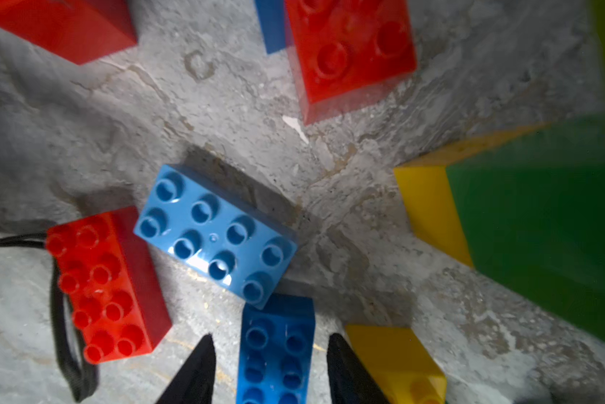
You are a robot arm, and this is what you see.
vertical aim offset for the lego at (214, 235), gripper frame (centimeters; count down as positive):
-3.4
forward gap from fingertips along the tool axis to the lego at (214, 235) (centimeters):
2.3
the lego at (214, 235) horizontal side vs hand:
left
